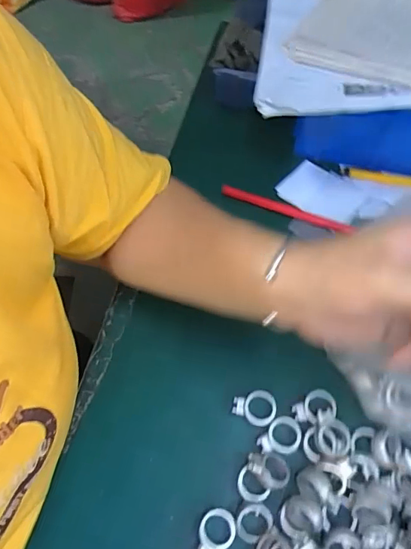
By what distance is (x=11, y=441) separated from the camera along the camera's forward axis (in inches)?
10.10

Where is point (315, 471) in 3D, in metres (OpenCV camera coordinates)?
(0.082, 0.146, 0.335)

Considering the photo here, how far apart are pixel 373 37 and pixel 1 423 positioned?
1.471 feet

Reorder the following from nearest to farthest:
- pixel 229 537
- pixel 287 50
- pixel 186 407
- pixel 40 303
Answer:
pixel 40 303 < pixel 229 537 < pixel 186 407 < pixel 287 50

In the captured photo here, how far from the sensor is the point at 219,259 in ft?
0.966

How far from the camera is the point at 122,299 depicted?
416mm

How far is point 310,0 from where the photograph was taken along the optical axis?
19.02 inches

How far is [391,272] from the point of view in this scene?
0.227 meters

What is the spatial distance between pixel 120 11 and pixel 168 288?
198.3 cm

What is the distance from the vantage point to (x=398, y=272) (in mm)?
225

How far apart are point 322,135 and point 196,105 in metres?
0.151

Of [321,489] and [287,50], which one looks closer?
[321,489]

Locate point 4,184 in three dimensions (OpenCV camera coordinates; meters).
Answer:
(-0.093, -0.042, 0.205)

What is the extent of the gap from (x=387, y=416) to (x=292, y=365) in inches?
3.15

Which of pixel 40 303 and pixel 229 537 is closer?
pixel 40 303

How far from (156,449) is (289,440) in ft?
0.347

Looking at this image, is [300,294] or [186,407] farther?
[186,407]

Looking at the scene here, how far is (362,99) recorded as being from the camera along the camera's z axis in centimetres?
39.5

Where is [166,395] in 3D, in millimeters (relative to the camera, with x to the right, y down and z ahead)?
(-33, 103, 379)

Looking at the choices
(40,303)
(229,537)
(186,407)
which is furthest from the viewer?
(186,407)

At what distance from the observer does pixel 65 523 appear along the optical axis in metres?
0.337

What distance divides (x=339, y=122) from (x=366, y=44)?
0.090m

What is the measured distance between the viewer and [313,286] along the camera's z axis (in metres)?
0.254
